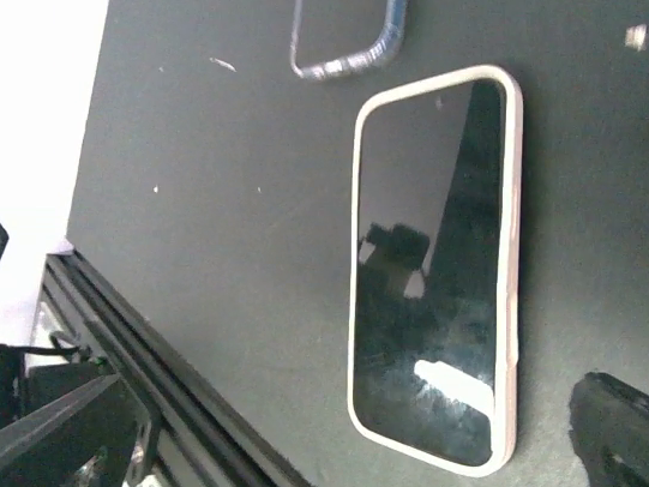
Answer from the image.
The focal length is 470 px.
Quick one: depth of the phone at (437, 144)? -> 7.5 in
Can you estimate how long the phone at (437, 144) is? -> 6.1 in
